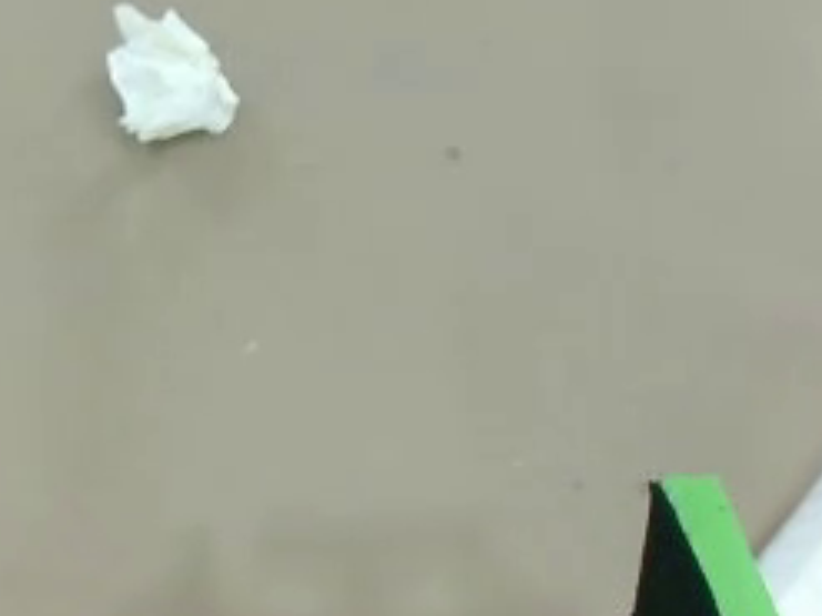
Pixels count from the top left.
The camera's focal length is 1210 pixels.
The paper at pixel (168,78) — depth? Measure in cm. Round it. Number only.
48

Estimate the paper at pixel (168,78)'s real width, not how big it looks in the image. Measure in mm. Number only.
43

